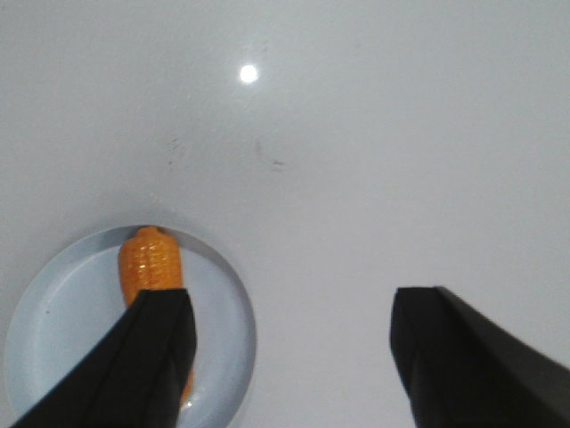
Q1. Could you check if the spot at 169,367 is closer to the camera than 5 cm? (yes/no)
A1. No

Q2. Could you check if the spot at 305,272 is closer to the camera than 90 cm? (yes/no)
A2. Yes

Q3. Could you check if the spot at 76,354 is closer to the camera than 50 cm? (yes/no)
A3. Yes

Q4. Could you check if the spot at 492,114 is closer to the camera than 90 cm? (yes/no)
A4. Yes

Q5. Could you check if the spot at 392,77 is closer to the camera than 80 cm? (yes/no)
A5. Yes

